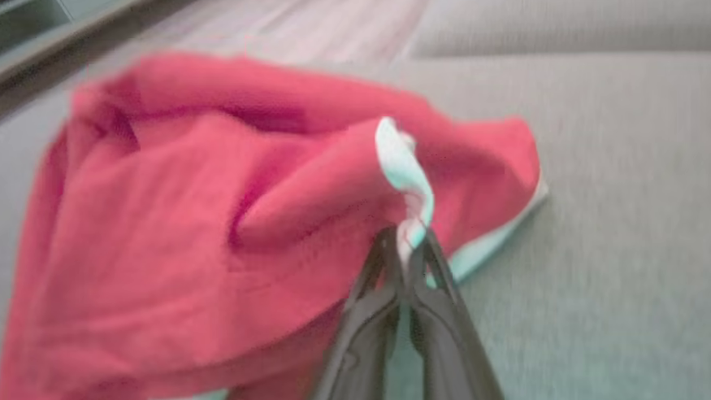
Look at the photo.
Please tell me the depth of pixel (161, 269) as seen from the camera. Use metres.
approx. 0.113 metres

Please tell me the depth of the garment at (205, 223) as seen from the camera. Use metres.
approx. 0.115 metres

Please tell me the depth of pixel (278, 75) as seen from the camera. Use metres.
approx. 0.144 metres

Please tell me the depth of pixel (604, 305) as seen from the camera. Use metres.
approx. 0.132 metres

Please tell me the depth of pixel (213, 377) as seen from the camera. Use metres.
approx. 0.114 metres

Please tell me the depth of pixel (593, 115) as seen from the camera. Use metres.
approx. 0.211 metres

